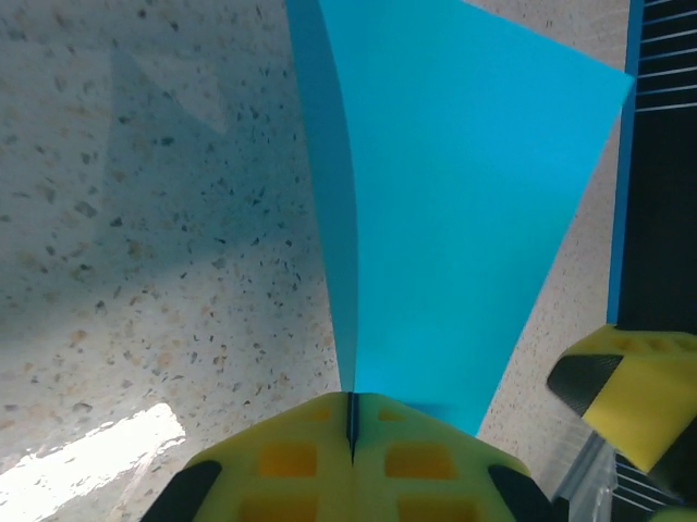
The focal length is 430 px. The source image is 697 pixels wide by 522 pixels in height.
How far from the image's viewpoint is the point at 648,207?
0.483 metres

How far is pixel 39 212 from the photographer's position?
9.9cm

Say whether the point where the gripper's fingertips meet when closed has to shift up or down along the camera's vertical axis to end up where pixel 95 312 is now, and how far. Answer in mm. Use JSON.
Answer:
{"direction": "up", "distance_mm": 21}

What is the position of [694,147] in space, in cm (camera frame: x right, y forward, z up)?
(36.9, 44.7, 12.1)

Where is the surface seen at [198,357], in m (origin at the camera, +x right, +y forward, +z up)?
(-0.047, 0.133, -0.030)

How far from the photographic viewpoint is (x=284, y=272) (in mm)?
153

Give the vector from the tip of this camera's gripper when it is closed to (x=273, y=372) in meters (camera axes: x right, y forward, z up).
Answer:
(-0.028, 0.061, -0.007)

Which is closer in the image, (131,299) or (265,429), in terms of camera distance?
(265,429)

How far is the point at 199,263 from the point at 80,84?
0.055 m

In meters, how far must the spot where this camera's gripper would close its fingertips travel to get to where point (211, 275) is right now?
0.066

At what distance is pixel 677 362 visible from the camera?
0.152 m

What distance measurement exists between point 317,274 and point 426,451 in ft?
0.330

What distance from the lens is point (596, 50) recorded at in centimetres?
35.6

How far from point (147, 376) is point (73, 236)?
0.045 metres

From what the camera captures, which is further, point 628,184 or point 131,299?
point 628,184

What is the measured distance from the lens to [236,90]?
5.15 inches

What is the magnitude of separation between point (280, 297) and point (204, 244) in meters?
0.035

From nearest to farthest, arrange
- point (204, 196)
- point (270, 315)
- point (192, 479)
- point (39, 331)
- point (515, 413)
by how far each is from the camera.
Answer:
point (192, 479) → point (39, 331) → point (204, 196) → point (270, 315) → point (515, 413)

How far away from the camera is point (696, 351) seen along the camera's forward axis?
0.157 meters

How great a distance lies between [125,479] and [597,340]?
0.171 metres

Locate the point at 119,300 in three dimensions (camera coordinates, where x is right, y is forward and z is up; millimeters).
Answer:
(-62, 114, -11)

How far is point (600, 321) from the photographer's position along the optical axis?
467 millimetres

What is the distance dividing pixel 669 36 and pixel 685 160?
0.427 feet

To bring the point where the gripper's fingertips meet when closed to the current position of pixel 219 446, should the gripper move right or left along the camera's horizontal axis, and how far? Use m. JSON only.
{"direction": "left", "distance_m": 0.022}

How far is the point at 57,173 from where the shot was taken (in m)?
0.101

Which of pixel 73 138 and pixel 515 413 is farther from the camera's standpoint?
pixel 515 413

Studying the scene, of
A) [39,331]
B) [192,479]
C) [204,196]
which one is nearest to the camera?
[192,479]
